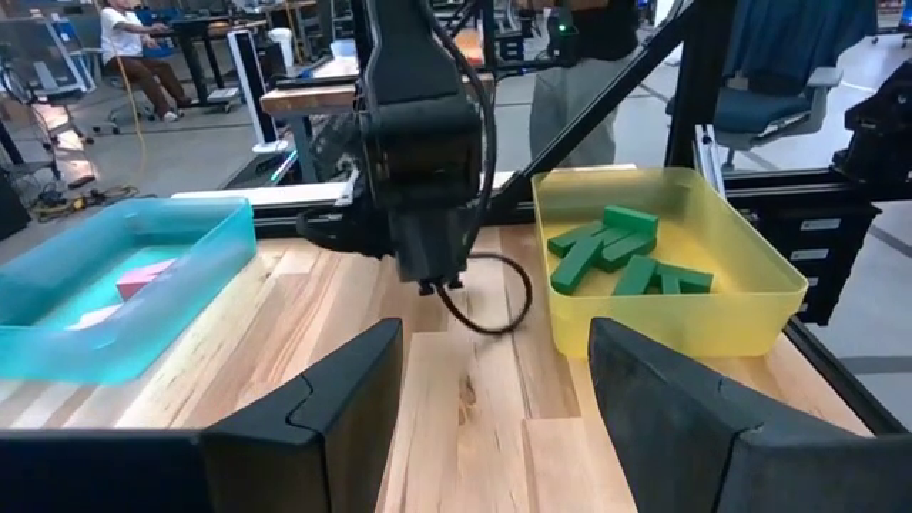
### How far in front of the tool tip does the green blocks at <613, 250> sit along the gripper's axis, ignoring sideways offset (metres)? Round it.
Depth-wise, along the approach, the green blocks at <613, 250> lies in front of the fingers by 0.37 m.

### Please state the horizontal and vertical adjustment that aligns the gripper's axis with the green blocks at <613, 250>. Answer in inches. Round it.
To line the gripper up with the green blocks at <613, 250> in its own frame, it should move 6 in right and 4 in down.

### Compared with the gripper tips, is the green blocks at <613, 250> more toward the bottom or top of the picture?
The green blocks at <613, 250> is closer to the top edge than the gripper tips.

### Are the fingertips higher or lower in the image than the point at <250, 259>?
In the image, the fingertips appear lower than the point at <250, 259>.

